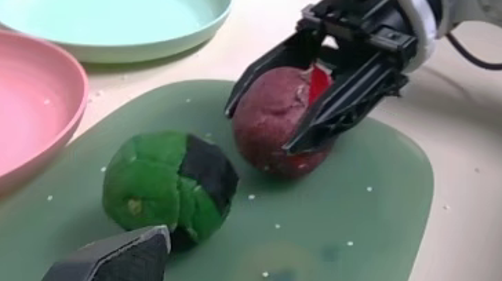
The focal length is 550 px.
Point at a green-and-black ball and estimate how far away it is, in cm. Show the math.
Location: (166, 178)
Opposite edges: (111, 161), (227, 211)
Size in pixels = sqrt((227 - 111)**2 + (211 - 161)**2) = 126 px
Physical size ~ 5.5 cm
Distance from the camera = focal length * physical size / size in pixels = 550 * 5.5 / 126 = 24.0 cm
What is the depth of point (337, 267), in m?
0.267
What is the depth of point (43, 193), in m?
0.287
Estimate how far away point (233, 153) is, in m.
0.324
